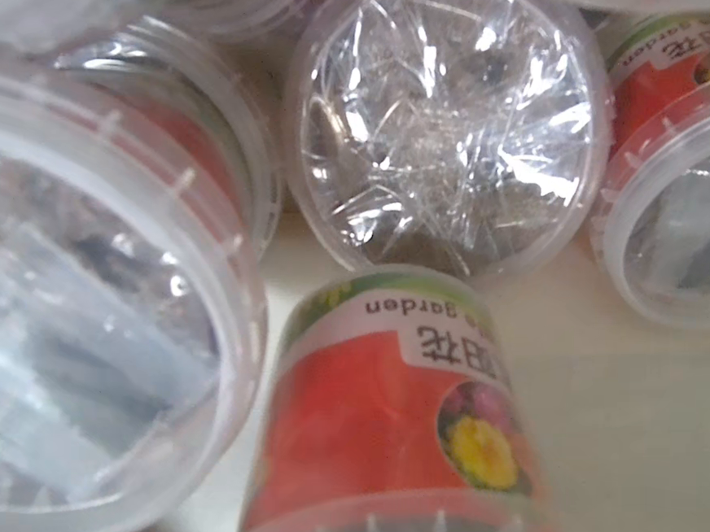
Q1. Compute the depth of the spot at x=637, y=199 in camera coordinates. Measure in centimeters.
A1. 12.6 cm.

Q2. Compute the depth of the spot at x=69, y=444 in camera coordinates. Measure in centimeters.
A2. 8.6 cm.

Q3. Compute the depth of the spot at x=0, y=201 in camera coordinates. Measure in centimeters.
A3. 7.6 cm.

